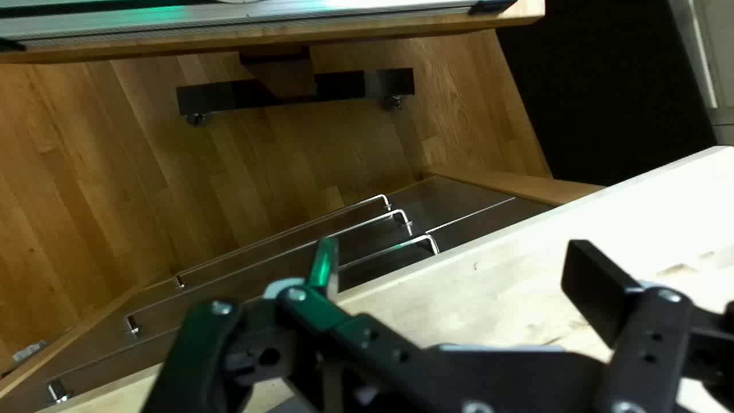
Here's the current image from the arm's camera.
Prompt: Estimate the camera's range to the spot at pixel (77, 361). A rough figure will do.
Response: 22 in

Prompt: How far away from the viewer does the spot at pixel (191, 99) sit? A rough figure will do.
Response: 44 in

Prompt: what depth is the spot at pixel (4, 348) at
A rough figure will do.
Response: 50 in

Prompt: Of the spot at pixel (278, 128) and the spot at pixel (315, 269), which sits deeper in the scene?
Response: the spot at pixel (278, 128)

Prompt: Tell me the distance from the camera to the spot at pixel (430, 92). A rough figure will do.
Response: 51 in

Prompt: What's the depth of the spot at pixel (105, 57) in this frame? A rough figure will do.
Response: 18 in

